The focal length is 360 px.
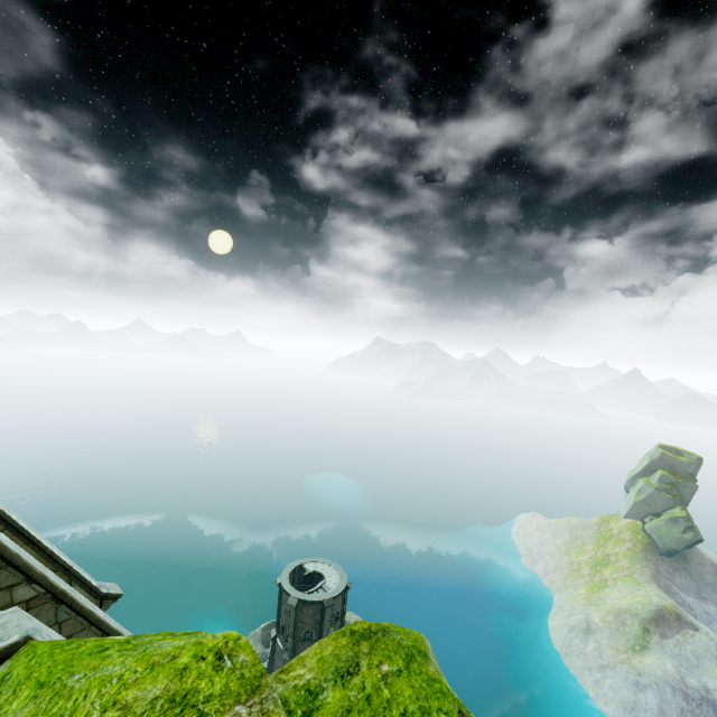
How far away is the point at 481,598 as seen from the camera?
65875 millimetres

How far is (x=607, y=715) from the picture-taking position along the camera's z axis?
4078cm

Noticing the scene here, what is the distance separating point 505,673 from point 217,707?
67746mm

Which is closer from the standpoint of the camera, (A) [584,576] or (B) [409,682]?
(B) [409,682]

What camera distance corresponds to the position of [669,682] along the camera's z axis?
4075 cm

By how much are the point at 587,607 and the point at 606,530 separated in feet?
61.4

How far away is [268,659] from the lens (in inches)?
1439

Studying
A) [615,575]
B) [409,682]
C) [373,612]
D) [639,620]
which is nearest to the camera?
[409,682]

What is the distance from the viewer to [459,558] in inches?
3017

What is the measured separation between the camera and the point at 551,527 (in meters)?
75.6

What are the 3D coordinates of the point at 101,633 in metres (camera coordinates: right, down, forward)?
(-7.02, 7.51, 9.79)

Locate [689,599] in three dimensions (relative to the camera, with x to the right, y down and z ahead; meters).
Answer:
(50.07, 36.51, 54.22)

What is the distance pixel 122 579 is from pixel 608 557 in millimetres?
89922

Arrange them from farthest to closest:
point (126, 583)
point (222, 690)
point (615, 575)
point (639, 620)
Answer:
1. point (126, 583)
2. point (615, 575)
3. point (639, 620)
4. point (222, 690)

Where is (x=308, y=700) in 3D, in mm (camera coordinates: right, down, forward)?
(-345, 2366, 2479)

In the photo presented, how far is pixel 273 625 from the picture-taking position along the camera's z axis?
135 feet

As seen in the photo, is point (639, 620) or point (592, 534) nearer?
point (639, 620)

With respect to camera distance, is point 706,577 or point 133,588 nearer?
point 706,577

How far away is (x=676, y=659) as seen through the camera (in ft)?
143

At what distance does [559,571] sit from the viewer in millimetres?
64625

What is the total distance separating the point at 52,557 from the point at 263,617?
59.2 metres

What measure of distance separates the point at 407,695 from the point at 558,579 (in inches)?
3117

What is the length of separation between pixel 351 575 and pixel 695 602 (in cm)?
5666
